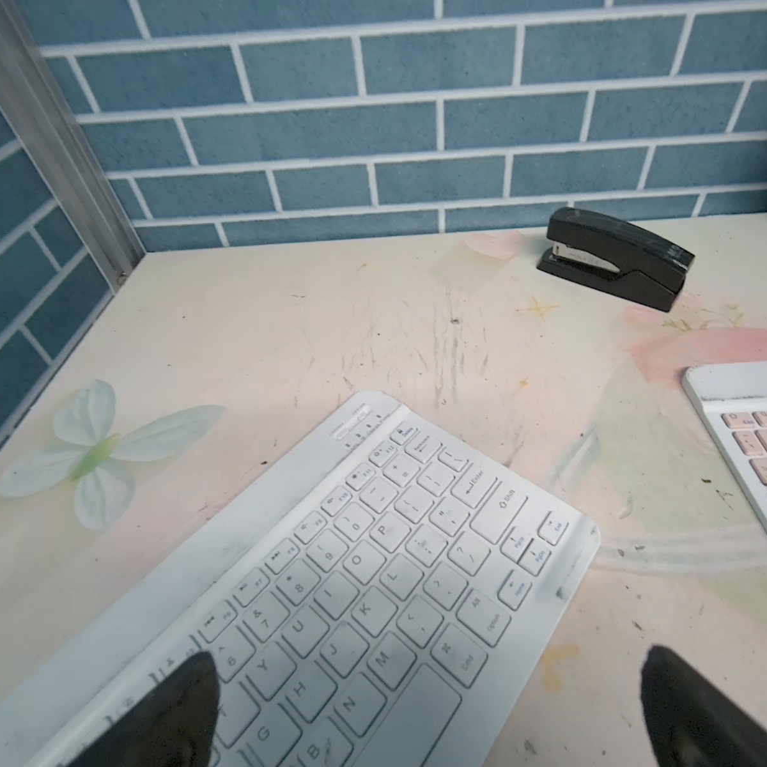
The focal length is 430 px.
How much left-right adjustment before the fingers are lined up with the black stapler seen at <606, 254> in mm?

125 mm to the right.

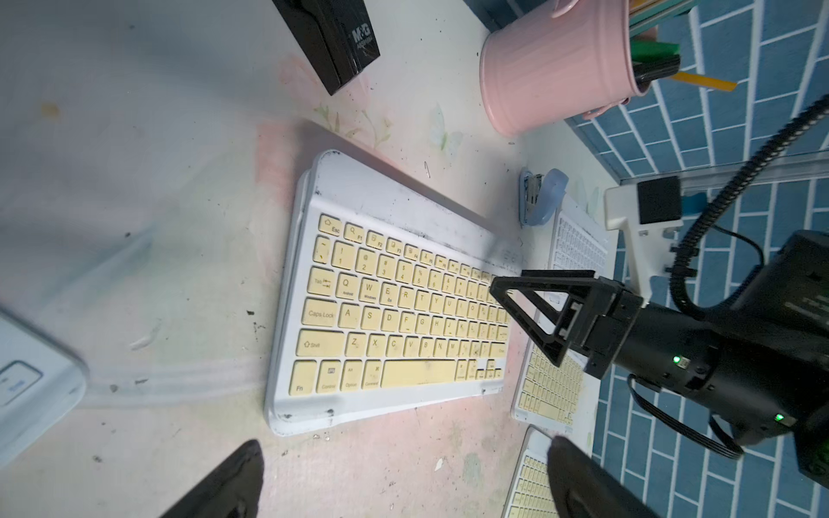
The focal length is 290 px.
How much left-right adjustment before the fingers are lined up with the white keyboard seen at <393, 337> in mm?

9 mm to the left.

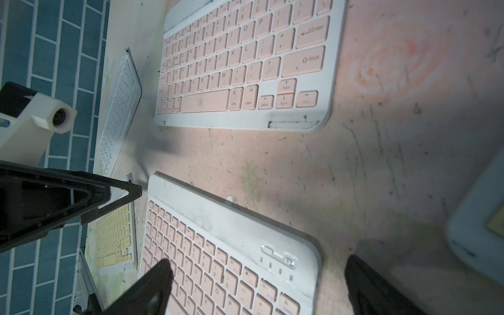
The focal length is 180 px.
How much left-right adjustment before the fingers are lined up with the thin white keyboard seen at <126, 94> in mm?

257 mm to the left.

